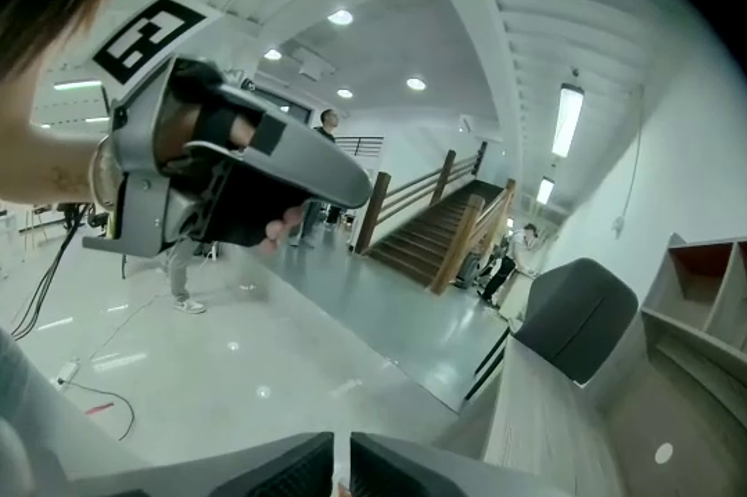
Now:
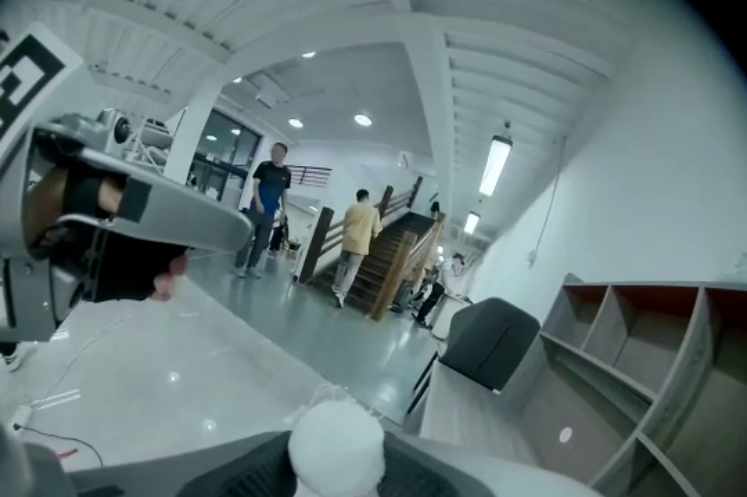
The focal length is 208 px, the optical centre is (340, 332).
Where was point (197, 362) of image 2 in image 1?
[245, 329]
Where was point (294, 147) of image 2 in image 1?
[345, 118]
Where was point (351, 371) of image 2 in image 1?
[405, 346]
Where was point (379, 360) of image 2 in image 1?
[438, 338]
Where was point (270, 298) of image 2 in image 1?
[327, 269]
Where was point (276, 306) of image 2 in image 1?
[331, 277]
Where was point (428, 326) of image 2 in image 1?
[495, 305]
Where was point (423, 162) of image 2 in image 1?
[487, 127]
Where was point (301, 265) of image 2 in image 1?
[357, 234]
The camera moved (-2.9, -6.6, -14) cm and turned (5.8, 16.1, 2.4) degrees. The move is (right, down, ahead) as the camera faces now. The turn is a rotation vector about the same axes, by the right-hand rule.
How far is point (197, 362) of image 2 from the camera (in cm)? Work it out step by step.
In image 1: (245, 329)
Lens distortion: too large to triangulate
Depth: about 131.9 cm
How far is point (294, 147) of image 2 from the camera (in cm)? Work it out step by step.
In image 1: (345, 118)
Lens distortion: too large to triangulate
Depth: about 491.6 cm
